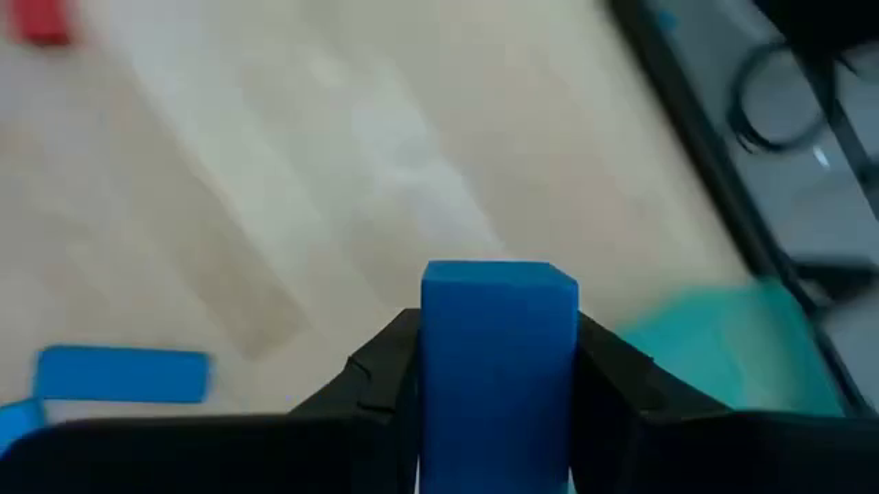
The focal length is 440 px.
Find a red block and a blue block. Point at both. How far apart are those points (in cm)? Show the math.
Red block: pixel (41, 33), depth ~ 24.8 cm
Blue block: pixel (499, 306), depth ~ 7.9 cm
Offset in the image plane ~ 27.0 cm
Depth offset = 24.8 - 7.9 = 16.9 cm
Straight-line distance = sqrt(offset in the image plane**2 + depth offset**2) = sqrt(27.0**2 + 16.9**2) = 31.9 cm
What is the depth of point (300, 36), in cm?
28.7
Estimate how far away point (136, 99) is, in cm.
27.1
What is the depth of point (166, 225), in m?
0.276
